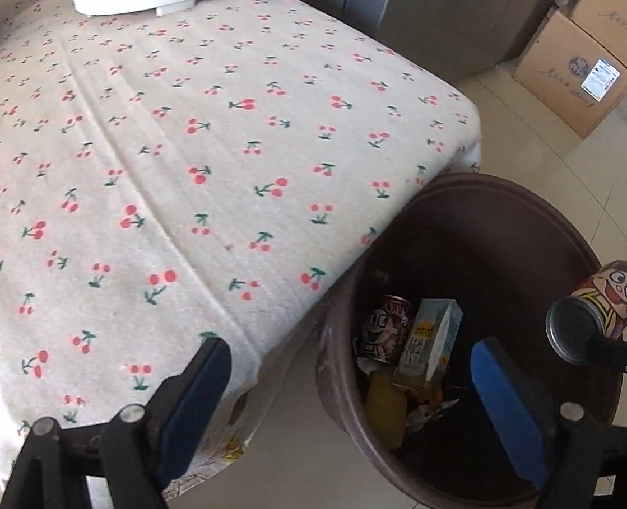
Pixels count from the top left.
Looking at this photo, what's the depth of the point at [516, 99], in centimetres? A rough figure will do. About 80 cm
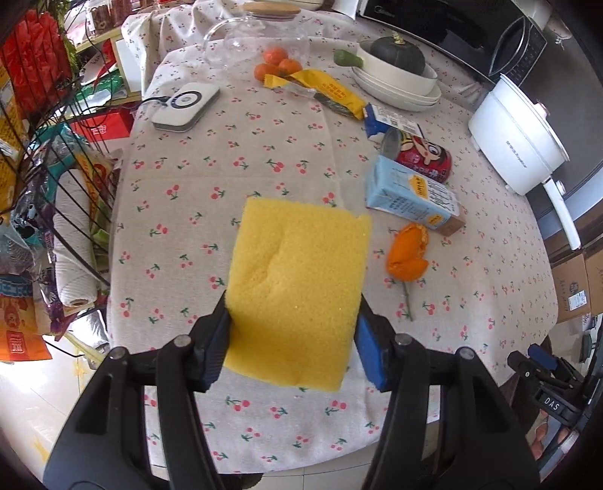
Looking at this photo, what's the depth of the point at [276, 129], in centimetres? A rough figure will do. About 25 cm
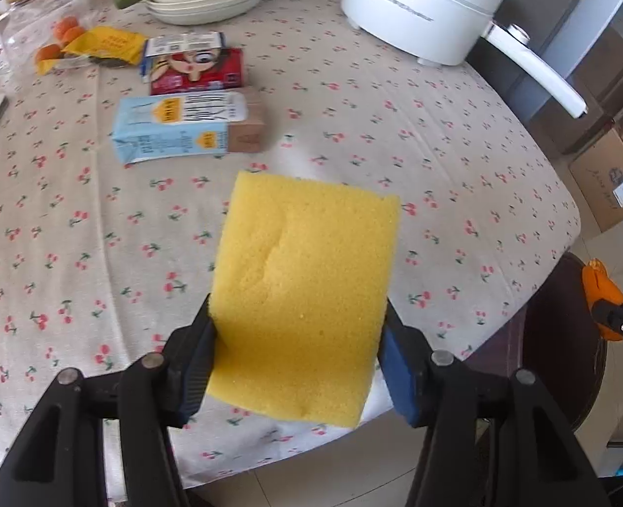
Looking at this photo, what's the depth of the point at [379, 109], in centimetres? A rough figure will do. About 28 cm
